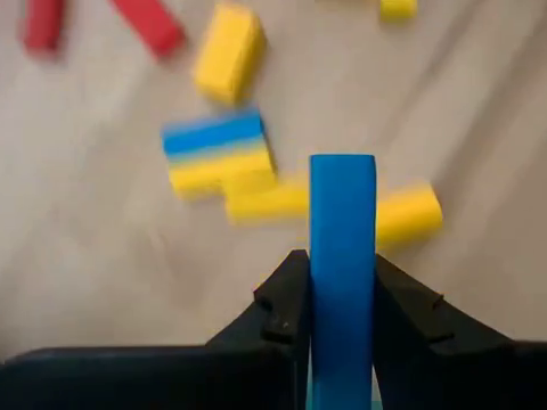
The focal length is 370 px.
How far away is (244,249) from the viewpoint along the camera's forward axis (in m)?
0.281

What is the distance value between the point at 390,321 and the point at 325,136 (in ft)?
0.701

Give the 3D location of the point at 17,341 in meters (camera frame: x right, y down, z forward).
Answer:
(-0.211, 0.113, 0.317)

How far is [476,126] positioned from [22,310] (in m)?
0.384

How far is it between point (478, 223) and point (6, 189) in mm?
375

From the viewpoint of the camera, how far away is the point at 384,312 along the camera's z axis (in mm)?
75

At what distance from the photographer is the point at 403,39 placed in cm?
26.3

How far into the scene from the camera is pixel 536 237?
0.791 ft

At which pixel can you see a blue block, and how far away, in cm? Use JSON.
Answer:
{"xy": [343, 228], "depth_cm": 8.1}

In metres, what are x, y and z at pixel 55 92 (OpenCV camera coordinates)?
(-0.179, -0.092, 0.316)

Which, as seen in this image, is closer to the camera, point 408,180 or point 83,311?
point 408,180

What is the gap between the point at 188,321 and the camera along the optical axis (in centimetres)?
28.8

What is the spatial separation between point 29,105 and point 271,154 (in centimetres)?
21.1

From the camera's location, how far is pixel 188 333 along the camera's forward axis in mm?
288

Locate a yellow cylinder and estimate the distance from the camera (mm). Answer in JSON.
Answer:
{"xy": [407, 213], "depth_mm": 235}

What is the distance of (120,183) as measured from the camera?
0.992 feet

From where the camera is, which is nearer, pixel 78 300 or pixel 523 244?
pixel 523 244

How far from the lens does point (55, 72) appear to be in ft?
1.038

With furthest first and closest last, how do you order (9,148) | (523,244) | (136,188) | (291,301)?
(9,148)
(136,188)
(523,244)
(291,301)
